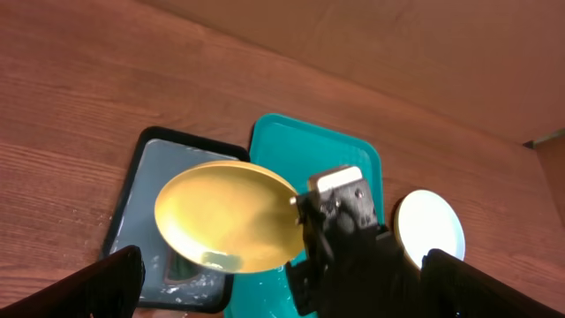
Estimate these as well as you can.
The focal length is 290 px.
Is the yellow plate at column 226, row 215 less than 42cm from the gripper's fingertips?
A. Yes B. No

A

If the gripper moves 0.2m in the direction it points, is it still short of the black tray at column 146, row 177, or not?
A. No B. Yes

B

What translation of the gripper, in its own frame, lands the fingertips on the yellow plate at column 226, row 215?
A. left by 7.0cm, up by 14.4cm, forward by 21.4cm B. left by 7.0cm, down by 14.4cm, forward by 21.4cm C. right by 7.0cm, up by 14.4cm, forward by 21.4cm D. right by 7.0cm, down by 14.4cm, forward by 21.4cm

B

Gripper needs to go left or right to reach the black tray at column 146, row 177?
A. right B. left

B

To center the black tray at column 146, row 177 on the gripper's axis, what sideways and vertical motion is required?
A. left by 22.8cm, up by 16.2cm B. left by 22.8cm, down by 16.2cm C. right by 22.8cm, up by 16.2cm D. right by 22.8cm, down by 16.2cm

B

